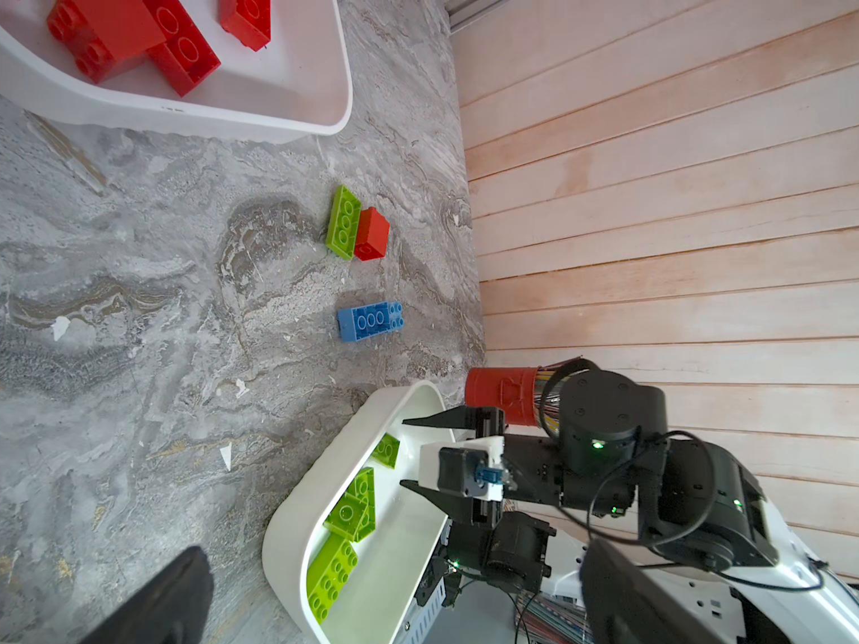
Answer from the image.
gripper to the small red lego at pixel (235, 22): go left or go right?
left
What's the approach distance from the fingertips to the small red lego at pixel (235, 22) (centimeters)?
29.6 cm
Quick one: in the hand's frame, is the small red lego at pixel (235, 22) up or down from the tool line, and how far (centimeters)?
up by 16.6 cm
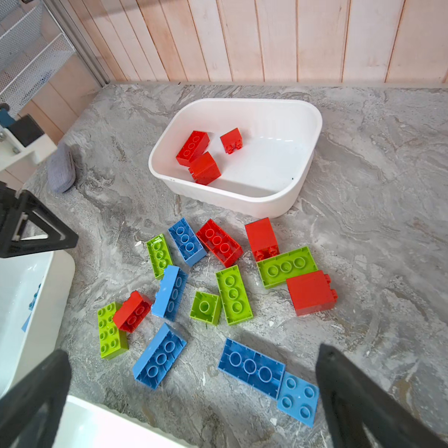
gripper to the green brick at pixel (232, 291): go left or go right?
right
What's the approach distance from the fingertips to the blue brick at pixel (165, 347) (centimeters)?
14.3 cm
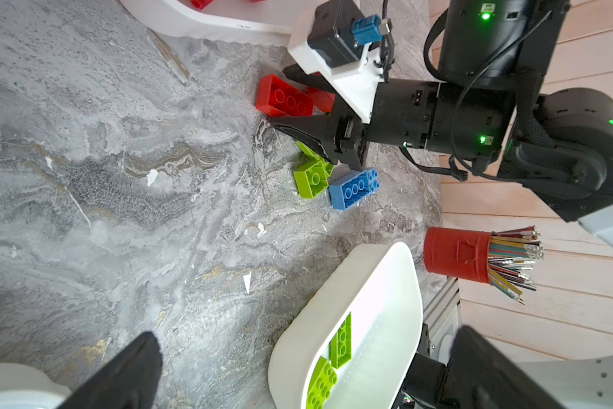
gripper to the lime green lego at pixel (324, 378): go left or go right?
right
What's the approach distance from the fingertips to the lime green lego at pixel (324, 378) (centimeters)?
14.7 cm
